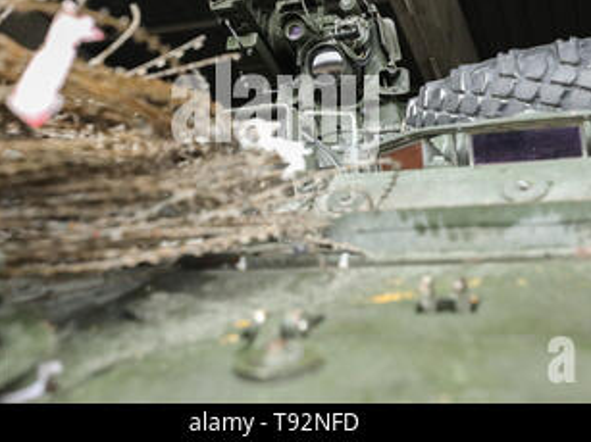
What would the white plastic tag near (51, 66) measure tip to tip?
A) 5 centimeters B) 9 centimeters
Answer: B
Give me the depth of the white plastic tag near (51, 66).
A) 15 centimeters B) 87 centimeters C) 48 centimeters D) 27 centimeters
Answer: B
